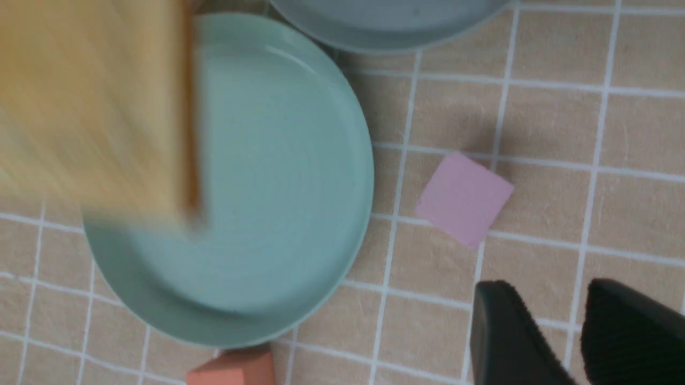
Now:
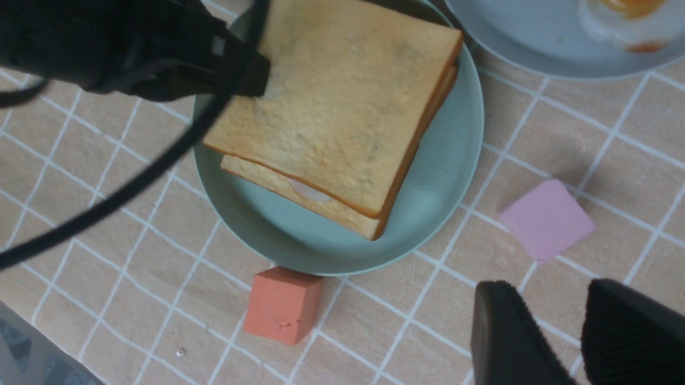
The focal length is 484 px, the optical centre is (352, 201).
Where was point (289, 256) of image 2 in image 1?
[227, 334]
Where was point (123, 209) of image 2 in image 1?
[55, 348]
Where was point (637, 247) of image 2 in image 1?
[582, 192]
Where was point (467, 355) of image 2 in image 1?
[451, 379]
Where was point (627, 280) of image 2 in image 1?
[585, 234]
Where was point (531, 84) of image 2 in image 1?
[405, 66]
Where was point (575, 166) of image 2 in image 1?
[480, 132]
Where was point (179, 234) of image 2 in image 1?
[114, 354]
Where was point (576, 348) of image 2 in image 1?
[563, 329]
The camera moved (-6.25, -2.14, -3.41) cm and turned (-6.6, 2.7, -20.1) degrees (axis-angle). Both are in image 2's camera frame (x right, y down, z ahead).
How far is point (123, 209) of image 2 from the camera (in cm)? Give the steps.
In image 1: (55, 348)
Lens distortion: small
With the camera's turn undone = (55, 348) rotated by (6.6, -2.7, 20.1) degrees = (4, 178)
Parallax in x = 4 - 123 = -119 px
Pixels from centre = 4 - 352 = -348 px
Depth = (focal length · move right - pixels from centre · move ahead) / parallax = (484 · (-6.25) - (-348) · (-3.41)) / (-119) = (-3025 - 1186.68) / (-119) = -4211.68 / (-119) = 35.4 cm
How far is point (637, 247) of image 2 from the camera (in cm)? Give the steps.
In image 1: (582, 192)
Lens distortion: small
With the camera's turn undone = (582, 192) rotated by (6.6, -2.7, 20.1) degrees = (554, 212)
Parallax in x = 554 - 637 = -83 px
Pixels from centre = 554 - 352 = 202 px
Depth = (focal length · move right - pixels from centre · move ahead) / parallax = (484 · (-6.25) - 202 · (-3.41)) / (-83) = (-3025 - (-688.82)) / (-83) = -2336.18 / (-83) = 28.1 cm
